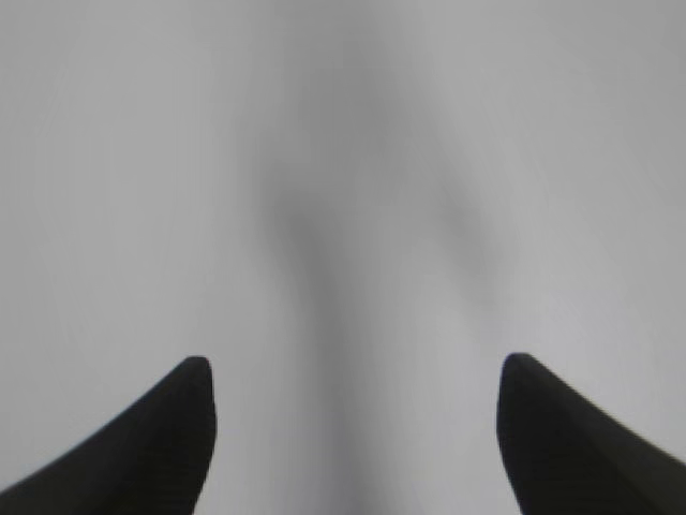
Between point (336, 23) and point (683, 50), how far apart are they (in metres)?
0.190

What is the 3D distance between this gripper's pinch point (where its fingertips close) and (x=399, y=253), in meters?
0.199

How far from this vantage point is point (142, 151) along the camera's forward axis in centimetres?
35.4

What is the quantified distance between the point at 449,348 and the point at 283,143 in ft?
0.526

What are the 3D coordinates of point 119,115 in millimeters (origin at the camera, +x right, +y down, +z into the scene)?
(-151, -84, 358)

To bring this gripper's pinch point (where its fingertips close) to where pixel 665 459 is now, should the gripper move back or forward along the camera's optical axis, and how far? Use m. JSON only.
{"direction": "back", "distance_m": 0.041}

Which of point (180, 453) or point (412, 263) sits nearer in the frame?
point (180, 453)

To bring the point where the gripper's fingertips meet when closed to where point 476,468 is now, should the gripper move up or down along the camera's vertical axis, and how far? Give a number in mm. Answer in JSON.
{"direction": "down", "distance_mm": 97}

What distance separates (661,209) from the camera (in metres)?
0.281

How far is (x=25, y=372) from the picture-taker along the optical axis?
0.378m

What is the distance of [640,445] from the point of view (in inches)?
3.23

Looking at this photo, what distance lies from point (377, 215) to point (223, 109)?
0.398 ft

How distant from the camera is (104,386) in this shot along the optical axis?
0.364m

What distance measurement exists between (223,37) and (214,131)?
2.36 inches

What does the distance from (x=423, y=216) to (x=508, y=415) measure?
0.205m

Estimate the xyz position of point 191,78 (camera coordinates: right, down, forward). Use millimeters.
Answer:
(-99, -105, 345)

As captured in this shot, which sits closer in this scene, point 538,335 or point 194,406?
point 194,406

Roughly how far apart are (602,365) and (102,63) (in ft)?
1.196

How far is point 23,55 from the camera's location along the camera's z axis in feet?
1.233

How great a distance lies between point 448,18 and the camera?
1.000 feet

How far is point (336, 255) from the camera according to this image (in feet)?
1.061

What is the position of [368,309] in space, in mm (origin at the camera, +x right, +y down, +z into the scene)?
(15, 42, 320)

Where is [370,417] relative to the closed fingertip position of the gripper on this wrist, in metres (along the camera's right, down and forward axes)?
(0.014, 0.073, 0.201)

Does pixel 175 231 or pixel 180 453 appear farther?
pixel 175 231

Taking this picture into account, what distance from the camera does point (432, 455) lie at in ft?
1.027
